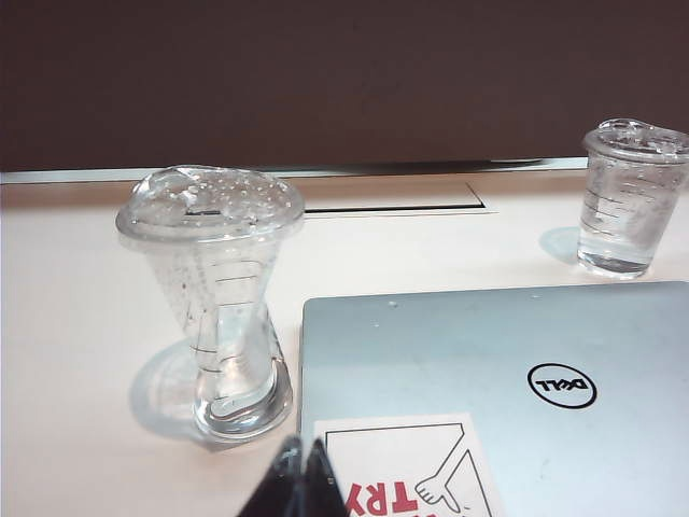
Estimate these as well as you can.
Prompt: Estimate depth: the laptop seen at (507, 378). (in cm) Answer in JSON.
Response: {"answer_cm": 31.6}

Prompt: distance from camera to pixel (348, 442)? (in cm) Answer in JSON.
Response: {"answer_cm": 27.3}

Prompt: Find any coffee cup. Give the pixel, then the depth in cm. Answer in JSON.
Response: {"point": [215, 301], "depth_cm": 24.2}

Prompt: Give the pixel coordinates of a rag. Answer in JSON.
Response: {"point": null}

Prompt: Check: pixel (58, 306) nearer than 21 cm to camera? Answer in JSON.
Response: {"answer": false}

